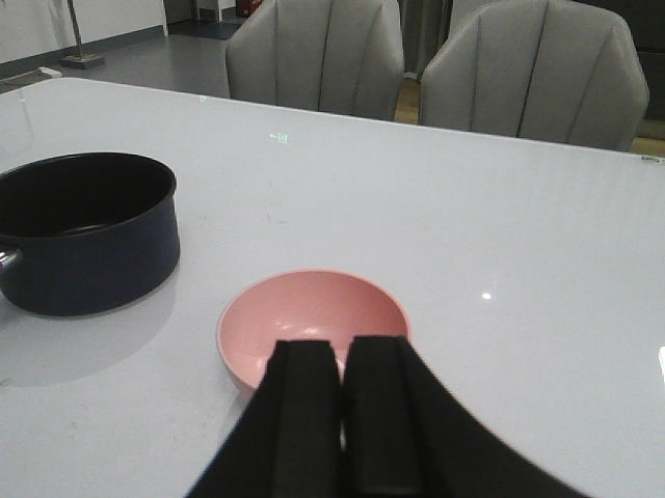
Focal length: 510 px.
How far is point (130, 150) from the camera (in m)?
0.766
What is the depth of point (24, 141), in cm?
78.3
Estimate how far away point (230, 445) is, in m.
0.086
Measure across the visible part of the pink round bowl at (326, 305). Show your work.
Actual size ~ 13.5 cm
Opposite edges: (218, 345), (397, 303)
Size in pixels = sqrt((397 - 218)**2 + (345 - 303)**2) = 184 px
